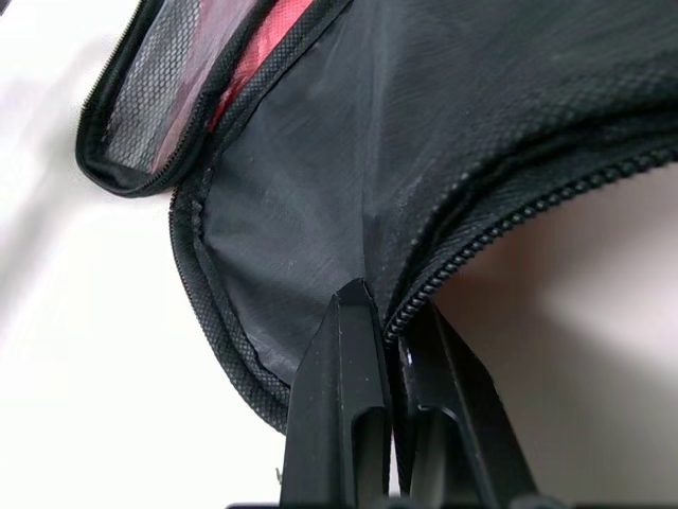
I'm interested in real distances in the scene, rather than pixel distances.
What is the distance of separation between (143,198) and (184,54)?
0.224 feet

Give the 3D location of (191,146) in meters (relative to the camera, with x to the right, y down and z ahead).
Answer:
(-0.060, -0.045, 0.175)

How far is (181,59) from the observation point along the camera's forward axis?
0.185 m

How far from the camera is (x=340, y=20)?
0.149 metres

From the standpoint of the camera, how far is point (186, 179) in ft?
0.573

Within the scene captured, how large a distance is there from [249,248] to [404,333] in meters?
0.071

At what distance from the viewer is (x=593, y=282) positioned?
0.083m

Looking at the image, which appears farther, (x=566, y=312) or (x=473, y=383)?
(x=566, y=312)

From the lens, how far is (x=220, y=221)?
0.146m

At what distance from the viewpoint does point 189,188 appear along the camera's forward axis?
17.0 cm

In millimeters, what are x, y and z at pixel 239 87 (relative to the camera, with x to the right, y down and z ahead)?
(-38, -68, 169)

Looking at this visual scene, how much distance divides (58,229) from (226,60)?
128 millimetres

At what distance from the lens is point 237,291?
0.413 ft

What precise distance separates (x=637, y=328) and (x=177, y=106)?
0.607ft

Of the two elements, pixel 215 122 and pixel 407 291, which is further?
pixel 215 122

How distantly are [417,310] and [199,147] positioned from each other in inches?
5.43

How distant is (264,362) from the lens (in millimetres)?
111

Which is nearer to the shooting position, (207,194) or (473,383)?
(473,383)

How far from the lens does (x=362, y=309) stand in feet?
0.246

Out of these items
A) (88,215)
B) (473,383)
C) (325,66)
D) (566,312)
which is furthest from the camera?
(88,215)

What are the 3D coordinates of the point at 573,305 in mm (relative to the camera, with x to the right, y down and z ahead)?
(48, 10, 84)

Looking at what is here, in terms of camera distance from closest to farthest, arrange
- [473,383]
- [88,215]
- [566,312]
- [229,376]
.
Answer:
[473,383] → [566,312] → [229,376] → [88,215]

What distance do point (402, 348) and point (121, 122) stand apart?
0.616 ft
